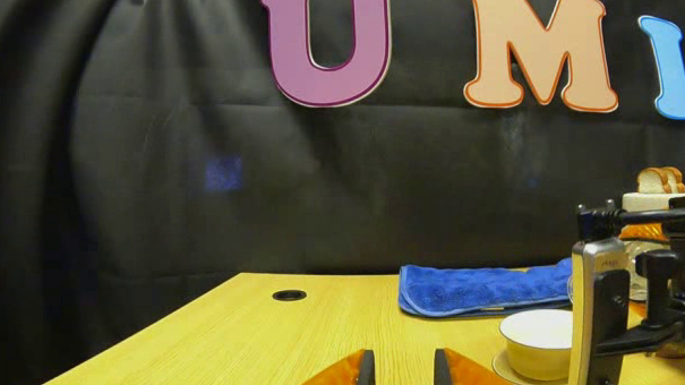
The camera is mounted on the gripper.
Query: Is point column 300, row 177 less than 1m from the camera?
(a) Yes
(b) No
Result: (a)
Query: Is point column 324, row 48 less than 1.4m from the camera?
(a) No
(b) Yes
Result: (b)
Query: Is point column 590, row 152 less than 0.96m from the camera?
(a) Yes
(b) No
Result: (a)
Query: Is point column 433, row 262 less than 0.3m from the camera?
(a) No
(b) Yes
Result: (a)
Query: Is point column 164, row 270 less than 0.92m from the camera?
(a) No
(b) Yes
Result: (b)
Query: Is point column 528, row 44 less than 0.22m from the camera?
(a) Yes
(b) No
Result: (b)
